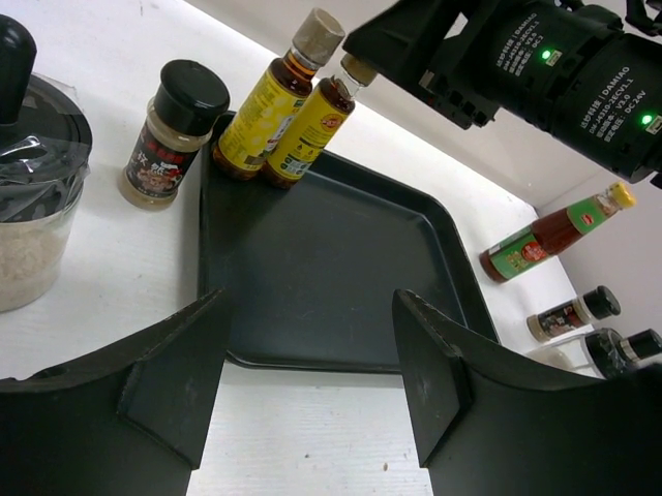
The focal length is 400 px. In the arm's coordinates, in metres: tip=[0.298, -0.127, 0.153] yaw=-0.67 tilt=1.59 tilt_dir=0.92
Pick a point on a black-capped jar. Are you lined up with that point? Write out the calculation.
Black-capped jar: pixel (191, 98)
Going straight down, the gripper lands at: (175, 408)
Offset right in the image ≈ -0.063 m (as if seen from straight overhead; perspective puts the point's pixel right of the landing spot)
Offset up in the image ≈ 0.128 m
Image right, in the arm's axes = (cos(yaw), sin(yaw)) = (cos(-0.67), sin(-0.67)) = (0.784, -0.621)
Image up, in the arm's axes = (-sin(yaw), cos(yaw)) = (0.621, 0.784)
Move = offset right * image right + offset up * image up = -0.063 * (0.784, -0.621) + 0.128 * (0.621, 0.784) = (0.030, 0.139) m
Goal = tip + move = (0.298, -0.127) + (0.030, 0.139) = (0.328, 0.012) m
Length of the move = sqrt(0.030^2 + 0.139^2) = 0.142 m
Lined up (within 0.02 m)? 0.142 >= 0.02, so no
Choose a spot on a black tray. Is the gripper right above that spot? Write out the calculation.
Black tray: pixel (311, 258)
Going straight down, the gripper lands at: (175, 408)
Offset right in the image ≈ 0.088 m
Offset up in the image ≈ 0.154 m
Image right, in the arm's axes = (cos(yaw), sin(yaw)) = (cos(-0.67), sin(-0.67)) = (0.784, -0.621)
Image up, in the arm's axes = (-sin(yaw), cos(yaw)) = (0.621, 0.784)
Move = offset right * image right + offset up * image up = 0.088 * (0.784, -0.621) + 0.154 * (0.621, 0.784) = (0.165, 0.066) m
Goal = tip + move = (0.298, -0.127) + (0.165, 0.066) = (0.463, -0.061) m
Length of the move = sqrt(0.165^2 + 0.066^2) = 0.178 m
Lined up (within 0.02 m)? 0.178 >= 0.02, so no
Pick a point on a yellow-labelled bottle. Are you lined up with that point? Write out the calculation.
Yellow-labelled bottle: pixel (253, 133)
Going straight down, the gripper lands at: (175, 408)
Offset right in the image ≈ -0.009 m (as if seen from straight overhead; perspective puts the point's pixel right of the landing spot)
Offset up in the image ≈ 0.200 m
Image right, in the arm's axes = (cos(yaw), sin(yaw)) = (cos(-0.67), sin(-0.67)) = (0.784, -0.621)
Image up, in the arm's axes = (-sin(yaw), cos(yaw)) = (0.621, 0.784)
Move = offset right * image right + offset up * image up = -0.009 * (0.784, -0.621) + 0.200 * (0.621, 0.784) = (0.117, 0.162) m
Goal = tip + move = (0.298, -0.127) + (0.117, 0.162) = (0.415, 0.035) m
Length of the move = sqrt(0.117^2 + 0.162^2) = 0.200 m
Lined up (within 0.02 m)? 0.200 >= 0.02, so no
